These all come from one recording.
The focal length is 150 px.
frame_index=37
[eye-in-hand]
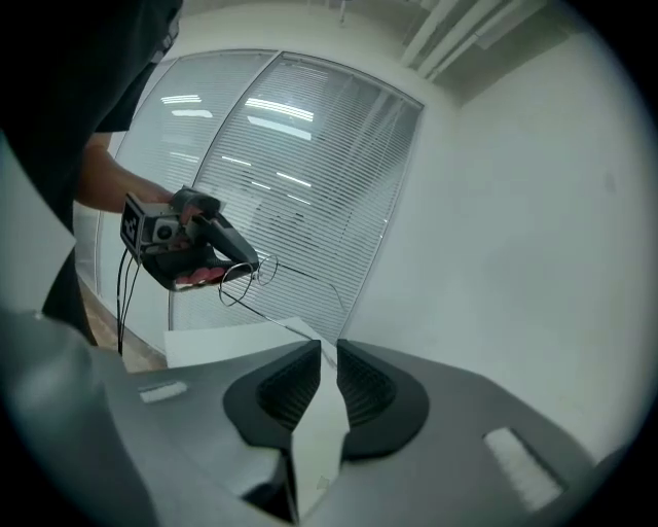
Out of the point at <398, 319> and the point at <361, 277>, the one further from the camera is the point at <361, 277>.
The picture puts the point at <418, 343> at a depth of 56 centimetres.
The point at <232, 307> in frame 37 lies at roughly 73 centimetres from the camera.
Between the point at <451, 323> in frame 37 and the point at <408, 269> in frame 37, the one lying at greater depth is the point at <408, 269> in frame 37.
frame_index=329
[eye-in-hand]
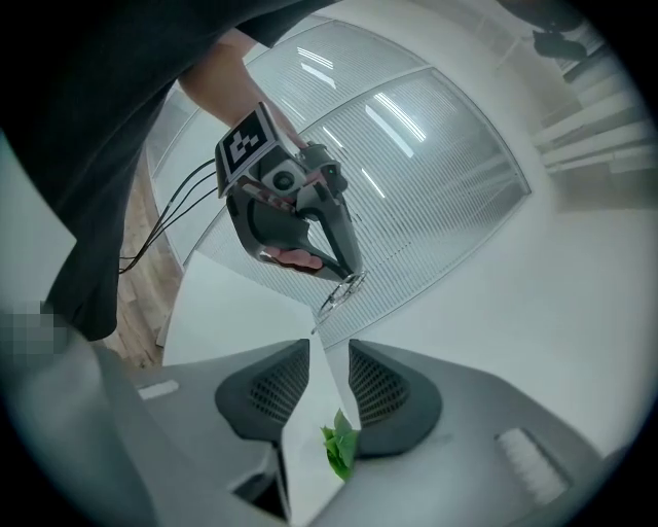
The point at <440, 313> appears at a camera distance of 59 centimetres.
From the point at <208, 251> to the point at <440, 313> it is 140 centimetres.
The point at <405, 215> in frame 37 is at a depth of 70 centimetres.
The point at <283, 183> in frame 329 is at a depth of 12 centimetres.
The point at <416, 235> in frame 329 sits 67 centimetres from the camera.
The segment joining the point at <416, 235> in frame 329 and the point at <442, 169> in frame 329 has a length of 37 centimetres.
